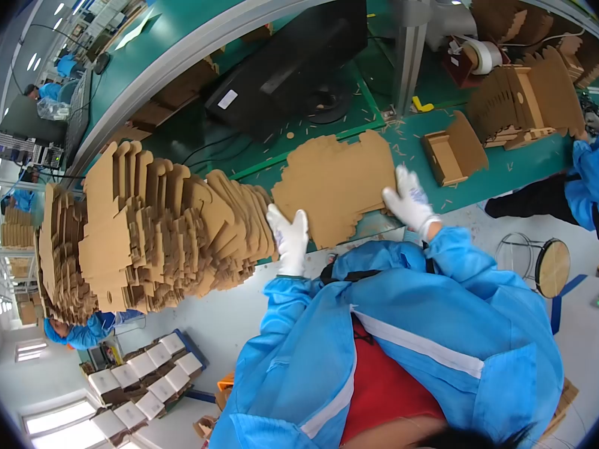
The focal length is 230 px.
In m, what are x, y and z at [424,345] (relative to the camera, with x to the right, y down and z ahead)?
(0.110, 0.108, 0.163)

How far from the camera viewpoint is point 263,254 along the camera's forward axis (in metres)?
0.537

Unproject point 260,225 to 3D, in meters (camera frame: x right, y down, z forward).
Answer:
(-0.090, 0.001, 0.534)

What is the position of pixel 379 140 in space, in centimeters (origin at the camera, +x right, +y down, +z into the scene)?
(19.7, -20.7, 51.8)

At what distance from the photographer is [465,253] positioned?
325 mm

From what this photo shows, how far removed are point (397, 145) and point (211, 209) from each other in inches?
20.30

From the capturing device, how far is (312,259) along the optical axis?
1457 mm

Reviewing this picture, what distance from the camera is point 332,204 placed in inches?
20.73

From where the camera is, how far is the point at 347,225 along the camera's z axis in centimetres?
52.3

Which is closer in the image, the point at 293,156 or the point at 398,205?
the point at 398,205

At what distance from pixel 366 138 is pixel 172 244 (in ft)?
1.540

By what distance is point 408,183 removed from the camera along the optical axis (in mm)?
460

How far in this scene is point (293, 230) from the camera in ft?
1.539

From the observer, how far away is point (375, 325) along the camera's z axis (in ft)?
0.668

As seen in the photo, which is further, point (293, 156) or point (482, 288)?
point (293, 156)

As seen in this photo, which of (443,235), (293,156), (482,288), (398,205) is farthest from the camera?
(293,156)

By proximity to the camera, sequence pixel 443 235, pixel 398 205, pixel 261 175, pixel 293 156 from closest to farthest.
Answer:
1. pixel 443 235
2. pixel 398 205
3. pixel 293 156
4. pixel 261 175

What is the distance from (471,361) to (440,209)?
50.6 cm

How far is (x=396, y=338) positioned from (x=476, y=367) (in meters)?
0.086

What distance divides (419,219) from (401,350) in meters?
0.302

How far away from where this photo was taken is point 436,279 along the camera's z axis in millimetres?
302

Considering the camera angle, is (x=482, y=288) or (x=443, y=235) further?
(x=443, y=235)

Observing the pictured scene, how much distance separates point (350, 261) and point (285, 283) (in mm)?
148
